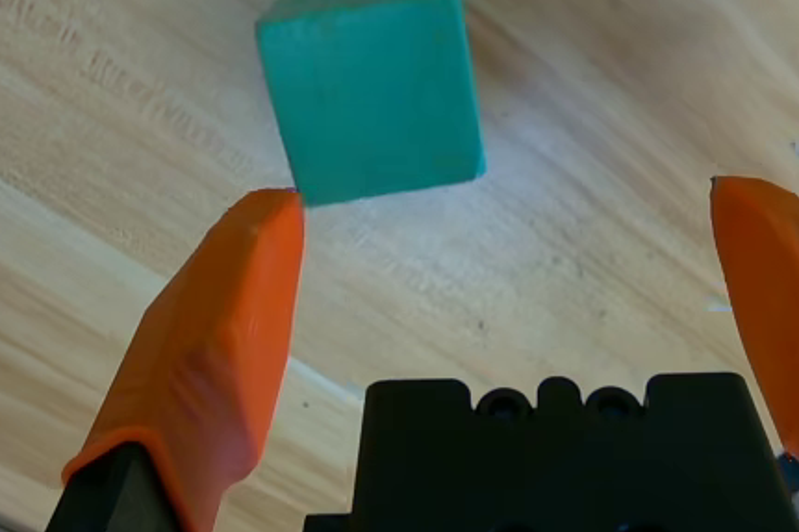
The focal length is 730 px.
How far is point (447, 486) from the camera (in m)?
0.070
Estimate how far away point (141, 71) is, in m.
0.183
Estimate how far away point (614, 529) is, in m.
0.065
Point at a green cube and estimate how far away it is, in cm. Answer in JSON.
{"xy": [367, 69], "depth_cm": 14.5}
